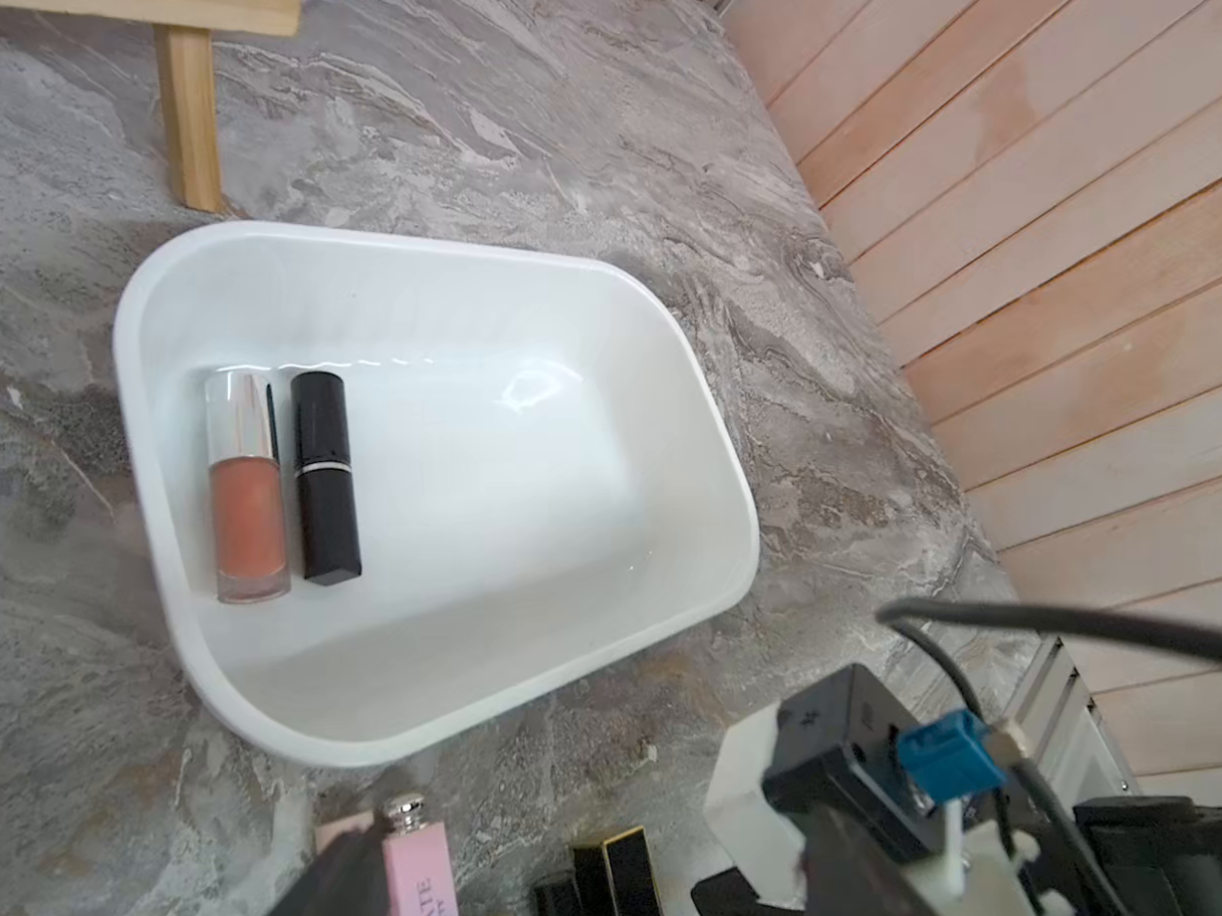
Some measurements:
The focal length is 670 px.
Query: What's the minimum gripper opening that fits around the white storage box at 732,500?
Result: around 16.2 centimetres
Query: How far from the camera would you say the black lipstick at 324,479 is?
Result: around 24.0 centimetres
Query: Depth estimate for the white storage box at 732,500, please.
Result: around 31.5 centimetres
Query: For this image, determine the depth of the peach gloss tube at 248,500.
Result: around 22.3 centimetres
